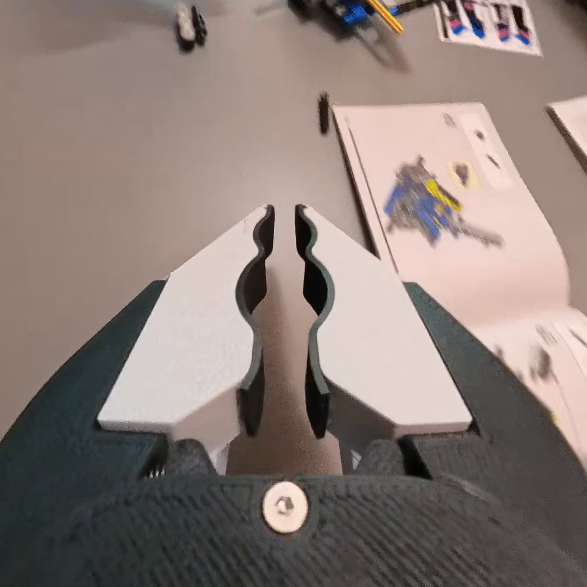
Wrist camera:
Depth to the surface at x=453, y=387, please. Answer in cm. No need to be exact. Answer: Roughly 7cm from the viewpoint.
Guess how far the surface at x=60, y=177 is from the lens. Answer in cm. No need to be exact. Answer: It's about 17cm away.
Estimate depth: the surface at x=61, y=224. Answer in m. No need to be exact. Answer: Maybe 0.17m.
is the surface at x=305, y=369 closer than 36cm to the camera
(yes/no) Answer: yes
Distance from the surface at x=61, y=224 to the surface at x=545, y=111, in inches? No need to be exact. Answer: approx 12in
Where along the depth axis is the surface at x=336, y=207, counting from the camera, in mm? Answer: It's roughly 198mm from the lens.
